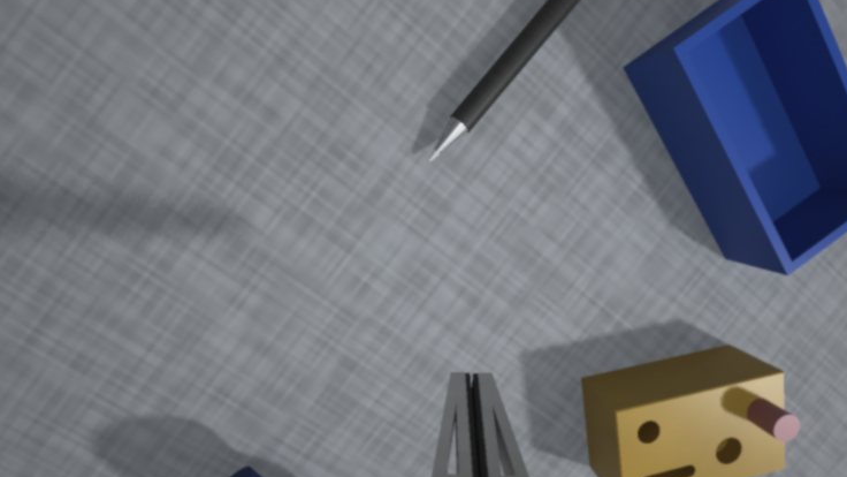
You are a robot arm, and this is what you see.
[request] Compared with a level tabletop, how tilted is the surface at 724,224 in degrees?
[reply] 90°
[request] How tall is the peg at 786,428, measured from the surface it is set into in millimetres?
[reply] 11 millimetres
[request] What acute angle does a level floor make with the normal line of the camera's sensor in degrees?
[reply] 77°
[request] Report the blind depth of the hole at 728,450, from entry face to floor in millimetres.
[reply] 7 millimetres
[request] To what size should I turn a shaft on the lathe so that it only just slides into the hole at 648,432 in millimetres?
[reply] 10 millimetres
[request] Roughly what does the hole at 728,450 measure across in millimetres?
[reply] 12 millimetres
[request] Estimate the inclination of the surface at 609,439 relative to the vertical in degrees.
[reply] 0°
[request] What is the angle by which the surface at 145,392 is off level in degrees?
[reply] 0°
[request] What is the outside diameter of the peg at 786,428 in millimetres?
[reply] 11 millimetres
